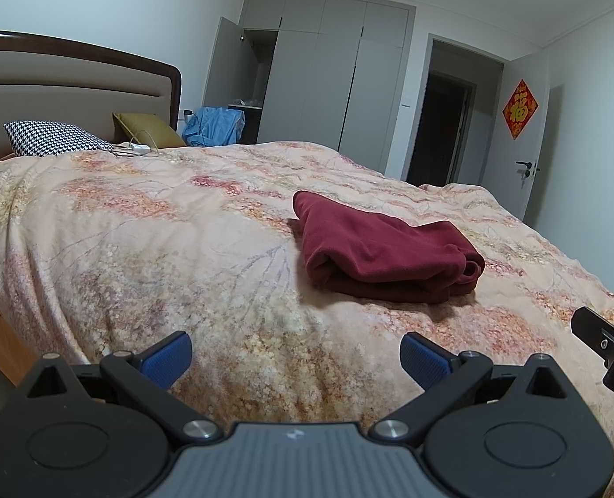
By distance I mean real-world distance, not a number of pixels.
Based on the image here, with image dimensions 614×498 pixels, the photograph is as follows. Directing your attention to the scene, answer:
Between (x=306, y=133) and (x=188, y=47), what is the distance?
4.660 feet

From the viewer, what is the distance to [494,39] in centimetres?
239.1

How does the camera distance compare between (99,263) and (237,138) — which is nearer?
(99,263)

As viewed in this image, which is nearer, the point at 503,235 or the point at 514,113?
the point at 503,235

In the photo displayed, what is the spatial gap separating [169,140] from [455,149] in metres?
3.905

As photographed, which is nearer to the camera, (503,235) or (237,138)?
(503,235)

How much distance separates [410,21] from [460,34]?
527 millimetres

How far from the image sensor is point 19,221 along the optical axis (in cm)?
35.1

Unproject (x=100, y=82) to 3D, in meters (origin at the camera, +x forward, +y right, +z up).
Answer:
(1.347, -1.111, 0.919)

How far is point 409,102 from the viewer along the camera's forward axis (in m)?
2.815

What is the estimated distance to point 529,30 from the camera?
7.206 ft

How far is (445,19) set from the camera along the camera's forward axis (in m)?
2.455

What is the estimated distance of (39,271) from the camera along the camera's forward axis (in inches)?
11.89

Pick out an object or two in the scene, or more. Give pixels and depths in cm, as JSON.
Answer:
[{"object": "houndstooth pillow", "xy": [51, 138], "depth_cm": 87.7}, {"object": "open wardrobe", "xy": [323, 74], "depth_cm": 288.0}, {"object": "headboard", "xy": [51, 92], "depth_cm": 104.3}, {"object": "doorway", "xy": [442, 127], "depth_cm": 420.8}, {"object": "dark red garment", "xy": [385, 250], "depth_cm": 37.6}, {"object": "floral bedspread", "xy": [161, 237], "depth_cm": 38.1}]

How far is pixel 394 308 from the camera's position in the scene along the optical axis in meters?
0.342

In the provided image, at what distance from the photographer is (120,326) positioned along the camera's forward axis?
0.280m

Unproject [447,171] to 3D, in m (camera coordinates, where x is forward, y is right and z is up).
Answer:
(4.347, 2.043, 1.124)

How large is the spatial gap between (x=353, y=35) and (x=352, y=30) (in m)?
0.062
